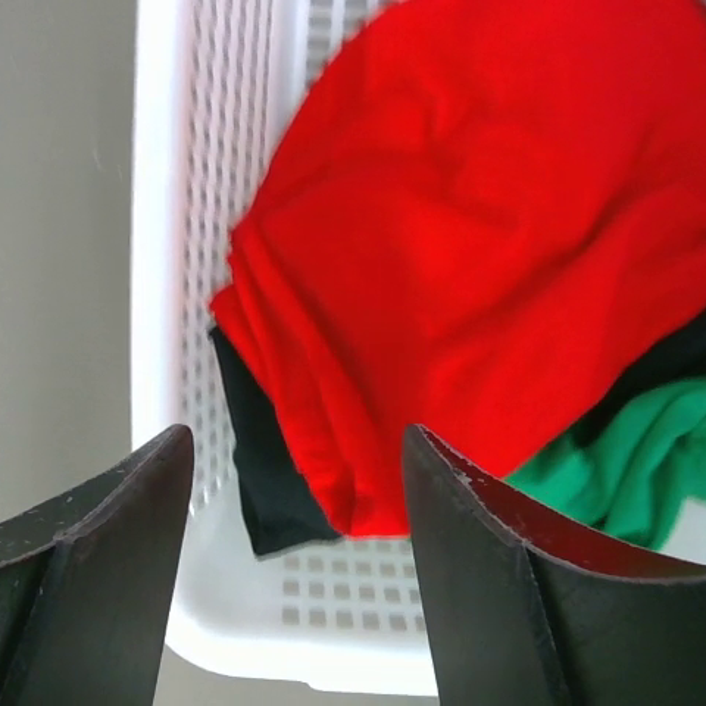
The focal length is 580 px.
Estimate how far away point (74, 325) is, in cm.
28.6
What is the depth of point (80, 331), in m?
0.286
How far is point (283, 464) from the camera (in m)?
0.207
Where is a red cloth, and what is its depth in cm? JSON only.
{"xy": [514, 187], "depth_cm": 20.6}
